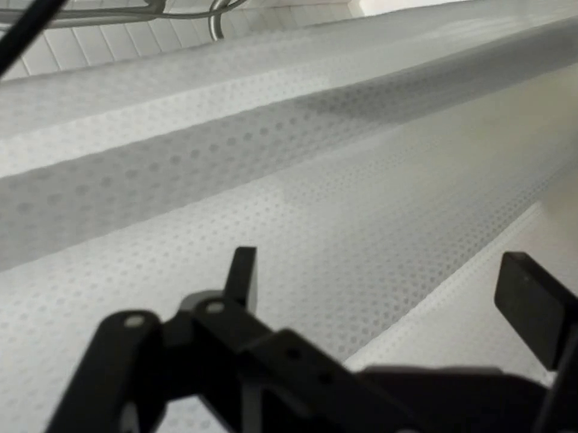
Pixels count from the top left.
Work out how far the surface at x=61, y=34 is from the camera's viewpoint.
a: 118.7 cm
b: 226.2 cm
a
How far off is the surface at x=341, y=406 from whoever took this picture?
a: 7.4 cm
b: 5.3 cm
a
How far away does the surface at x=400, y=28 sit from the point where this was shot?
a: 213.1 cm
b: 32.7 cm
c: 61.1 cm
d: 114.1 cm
b
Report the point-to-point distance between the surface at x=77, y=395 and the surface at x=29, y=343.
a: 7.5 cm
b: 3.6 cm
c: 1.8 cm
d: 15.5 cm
d
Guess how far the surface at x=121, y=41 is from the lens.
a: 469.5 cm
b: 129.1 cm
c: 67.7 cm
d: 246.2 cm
b
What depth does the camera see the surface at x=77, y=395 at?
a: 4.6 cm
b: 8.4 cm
b
